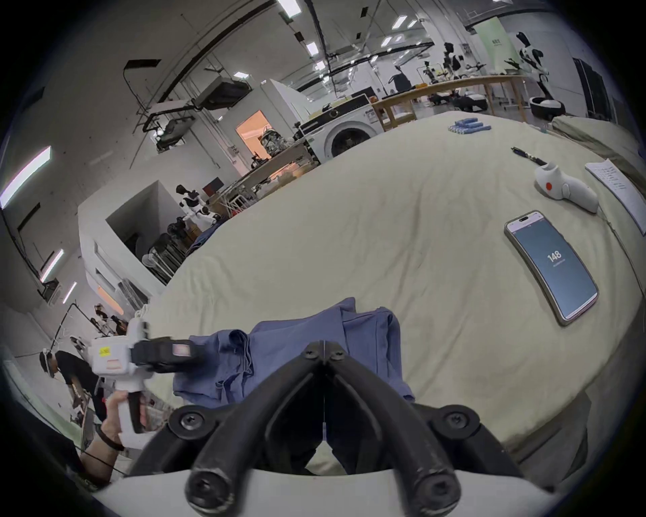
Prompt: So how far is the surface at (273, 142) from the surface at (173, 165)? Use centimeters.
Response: About 501.1 cm

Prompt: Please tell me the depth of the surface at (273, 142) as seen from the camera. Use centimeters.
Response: About 158.8 cm

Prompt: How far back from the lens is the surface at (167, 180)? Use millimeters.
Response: About 3888 mm

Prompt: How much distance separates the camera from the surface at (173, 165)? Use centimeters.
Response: About 412.3 cm

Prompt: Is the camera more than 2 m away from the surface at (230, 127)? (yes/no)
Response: Yes

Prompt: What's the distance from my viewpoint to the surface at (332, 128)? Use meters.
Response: About 1.279 m

